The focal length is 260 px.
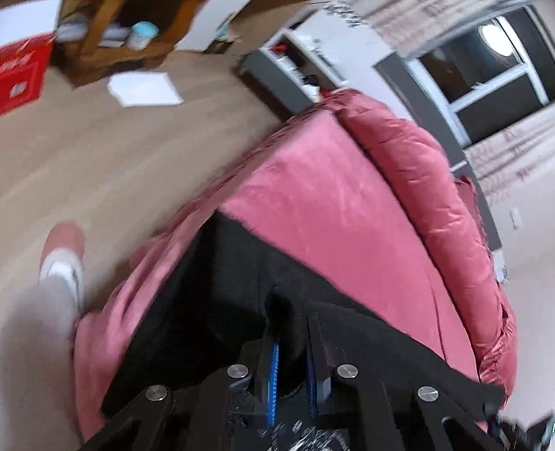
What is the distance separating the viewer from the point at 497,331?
0.764 m

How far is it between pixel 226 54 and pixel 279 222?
1805mm

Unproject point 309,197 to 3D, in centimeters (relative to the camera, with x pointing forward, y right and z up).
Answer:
(38.8, 4.7, 4.2)

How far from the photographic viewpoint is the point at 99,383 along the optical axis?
0.383 ft

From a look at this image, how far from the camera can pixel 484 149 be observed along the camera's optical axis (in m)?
1.473

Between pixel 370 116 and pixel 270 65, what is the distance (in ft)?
3.355

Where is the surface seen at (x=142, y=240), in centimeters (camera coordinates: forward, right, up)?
(64.0, -36.2, -3.4)

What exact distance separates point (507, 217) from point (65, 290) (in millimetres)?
2793

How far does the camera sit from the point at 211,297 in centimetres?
18.3

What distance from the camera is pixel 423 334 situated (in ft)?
1.453

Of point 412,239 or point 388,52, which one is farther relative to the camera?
point 388,52

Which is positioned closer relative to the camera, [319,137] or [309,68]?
[319,137]

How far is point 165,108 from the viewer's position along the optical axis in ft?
3.052

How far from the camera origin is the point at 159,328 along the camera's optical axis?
0.154m

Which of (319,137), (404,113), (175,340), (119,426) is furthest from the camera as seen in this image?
(404,113)

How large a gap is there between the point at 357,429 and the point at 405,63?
77.22 inches

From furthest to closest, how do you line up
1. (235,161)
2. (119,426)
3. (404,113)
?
(404,113), (235,161), (119,426)

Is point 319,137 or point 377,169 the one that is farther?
point 377,169

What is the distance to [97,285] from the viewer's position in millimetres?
499

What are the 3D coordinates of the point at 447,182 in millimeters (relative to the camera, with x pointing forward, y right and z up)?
(703, 535, 148)

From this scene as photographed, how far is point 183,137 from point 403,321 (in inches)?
36.85

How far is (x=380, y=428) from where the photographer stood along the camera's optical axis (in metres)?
0.046

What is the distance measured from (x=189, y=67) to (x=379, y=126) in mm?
1104
